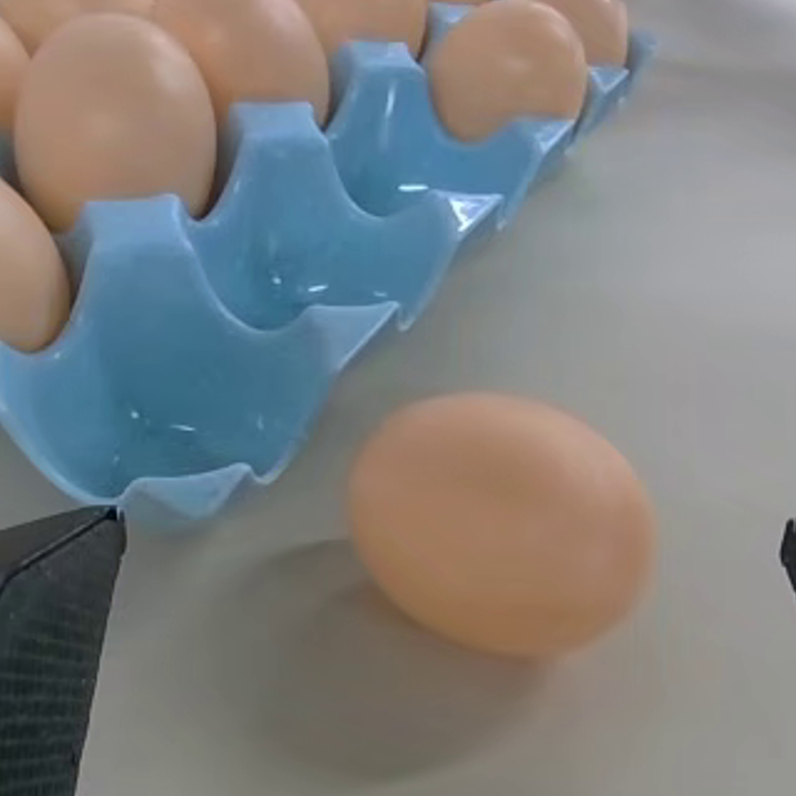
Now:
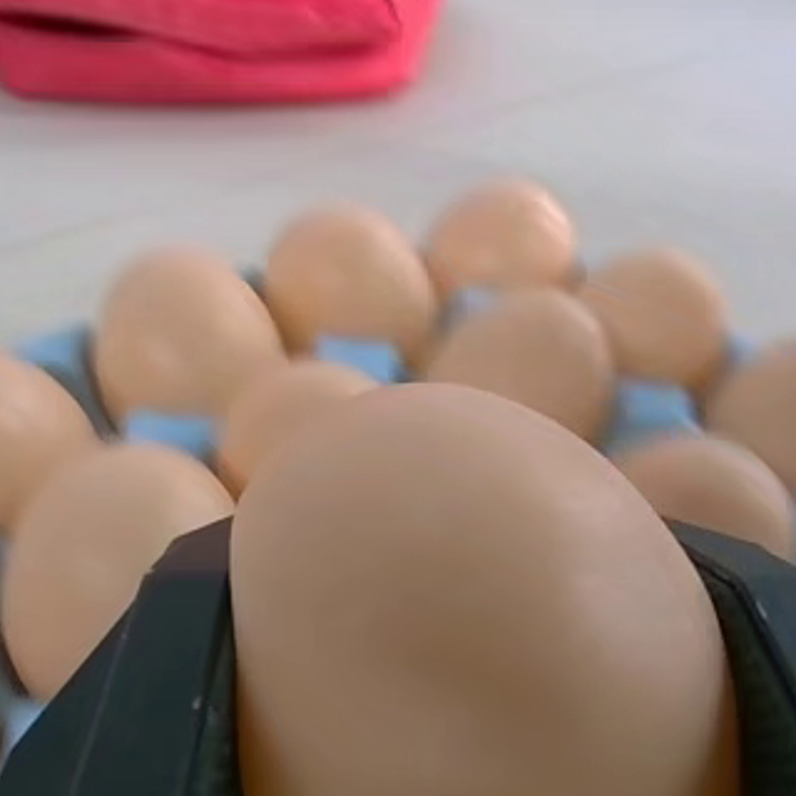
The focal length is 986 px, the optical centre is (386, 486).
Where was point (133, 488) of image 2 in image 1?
[119, 42]
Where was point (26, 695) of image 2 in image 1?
[63, 230]
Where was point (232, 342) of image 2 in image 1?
out of view
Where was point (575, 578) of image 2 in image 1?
out of view
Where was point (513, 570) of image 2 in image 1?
out of view
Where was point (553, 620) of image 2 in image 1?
out of view
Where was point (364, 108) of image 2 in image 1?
out of view
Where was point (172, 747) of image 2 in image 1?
on the gripper
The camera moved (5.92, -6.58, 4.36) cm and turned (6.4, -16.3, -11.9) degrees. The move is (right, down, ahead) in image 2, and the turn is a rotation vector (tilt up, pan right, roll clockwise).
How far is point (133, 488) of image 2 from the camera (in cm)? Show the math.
In image 1: (119, 42)
Lens distortion: small
With the camera's turn undone = (119, 42) rotated by (-6.4, 16.3, 11.9) degrees = (488, 163)
Shift in x = 488 - 133 = 355 px
Pixels from centre = 488 - 386 = 102 px
Depth = (focal length * move right - pixels from centre * move ahead) / shift = (986 * 5.92 - 102 * 4.36) / 355 = (5837.12 - 444.72) / 355 = 5392.4 / 355 = 15.2 cm
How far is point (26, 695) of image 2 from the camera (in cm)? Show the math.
In image 1: (63, 230)
Lens distortion: small
With the camera's turn undone = (63, 230) rotated by (-6.4, 16.3, 11.9) degrees = (401, 324)
Shift in x = 401 - 26 = 375 px
Pixels from centre = 401 - 386 = 15 px
Depth = (focal length * move right - pixels from centre * move ahead) / shift = (986 * 5.92 - 15 * 4.36) / 375 = (5837.12 - 65.4) / 375 = 5771.72 / 375 = 15.4 cm
